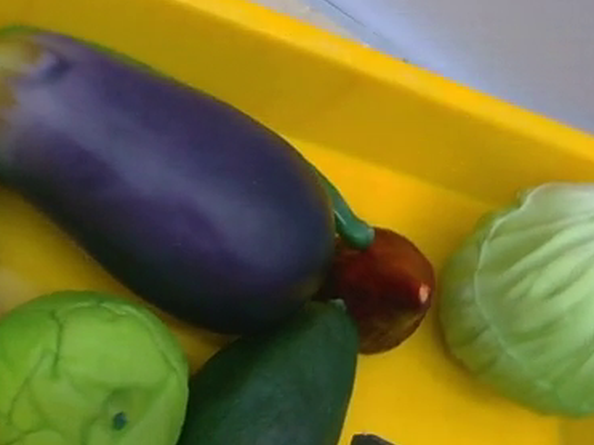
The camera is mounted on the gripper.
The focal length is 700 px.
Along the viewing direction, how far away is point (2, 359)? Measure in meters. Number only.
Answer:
0.190
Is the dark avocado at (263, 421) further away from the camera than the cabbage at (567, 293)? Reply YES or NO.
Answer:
NO
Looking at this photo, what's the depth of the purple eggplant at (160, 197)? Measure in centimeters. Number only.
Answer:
20.8
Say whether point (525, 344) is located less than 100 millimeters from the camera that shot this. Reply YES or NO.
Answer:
NO
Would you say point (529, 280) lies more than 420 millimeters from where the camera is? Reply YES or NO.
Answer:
NO
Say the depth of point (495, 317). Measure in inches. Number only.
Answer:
11.5
